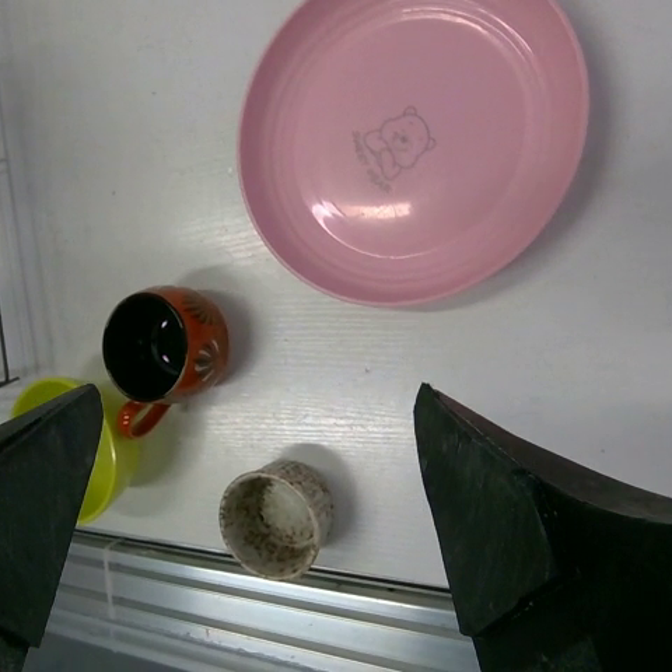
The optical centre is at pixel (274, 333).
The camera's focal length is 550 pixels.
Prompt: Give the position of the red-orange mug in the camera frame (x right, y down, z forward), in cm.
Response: [-8.0, 0.8, 40.9]

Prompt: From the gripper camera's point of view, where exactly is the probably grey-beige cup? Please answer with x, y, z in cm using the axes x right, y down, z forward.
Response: [0.2, 12.4, 38.5]

